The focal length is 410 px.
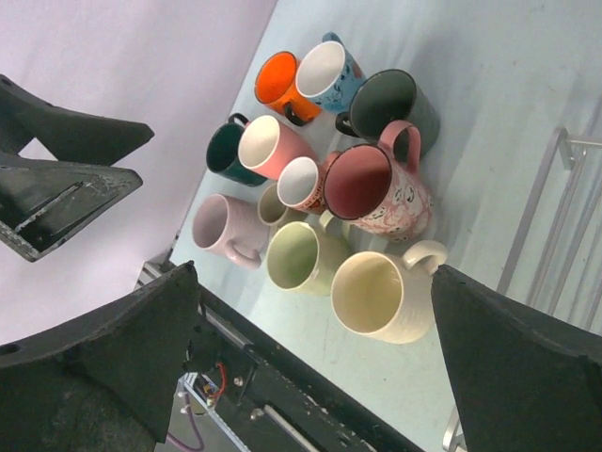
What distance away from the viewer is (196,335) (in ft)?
2.104

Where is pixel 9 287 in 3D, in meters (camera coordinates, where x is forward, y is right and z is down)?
(0.731, -0.513, 0.109)

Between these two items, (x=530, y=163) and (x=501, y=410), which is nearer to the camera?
(x=501, y=410)

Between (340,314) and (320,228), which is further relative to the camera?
(320,228)

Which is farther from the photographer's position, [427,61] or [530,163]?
[427,61]

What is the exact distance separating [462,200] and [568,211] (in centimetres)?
11.2

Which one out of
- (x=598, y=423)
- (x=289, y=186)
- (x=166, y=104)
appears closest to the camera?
(x=598, y=423)

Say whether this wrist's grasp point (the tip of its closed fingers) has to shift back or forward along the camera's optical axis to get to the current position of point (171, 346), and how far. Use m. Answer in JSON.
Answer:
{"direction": "back", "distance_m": 0.027}

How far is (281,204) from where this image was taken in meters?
0.624

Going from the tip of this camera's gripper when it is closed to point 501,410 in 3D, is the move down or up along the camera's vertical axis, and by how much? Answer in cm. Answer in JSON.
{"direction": "down", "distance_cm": 2.6}

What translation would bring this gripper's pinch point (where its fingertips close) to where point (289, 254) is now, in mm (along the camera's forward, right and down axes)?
(387, -20, 21)

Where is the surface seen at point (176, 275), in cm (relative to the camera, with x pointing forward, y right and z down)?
(13.0, -3.9, 1.6)

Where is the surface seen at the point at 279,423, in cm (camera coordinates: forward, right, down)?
(55.8, -2.9, 27.2)

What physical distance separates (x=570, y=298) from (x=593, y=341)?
0.368 meters

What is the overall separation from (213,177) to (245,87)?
19.4 centimetres

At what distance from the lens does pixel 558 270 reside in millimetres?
393

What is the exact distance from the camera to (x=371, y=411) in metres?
0.495

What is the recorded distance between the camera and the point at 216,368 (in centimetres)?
65.2

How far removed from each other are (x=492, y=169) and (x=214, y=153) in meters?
0.435

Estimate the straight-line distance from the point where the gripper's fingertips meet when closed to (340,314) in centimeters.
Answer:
31.0

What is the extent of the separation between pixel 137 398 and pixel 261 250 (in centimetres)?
56.7

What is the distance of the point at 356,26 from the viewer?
664 mm

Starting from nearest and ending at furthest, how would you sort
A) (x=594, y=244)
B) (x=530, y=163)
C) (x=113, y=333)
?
(x=113, y=333), (x=594, y=244), (x=530, y=163)

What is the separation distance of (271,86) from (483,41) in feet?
1.013

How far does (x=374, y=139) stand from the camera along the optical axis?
0.478 meters

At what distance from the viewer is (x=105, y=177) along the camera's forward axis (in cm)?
27.1

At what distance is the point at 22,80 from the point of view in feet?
2.149
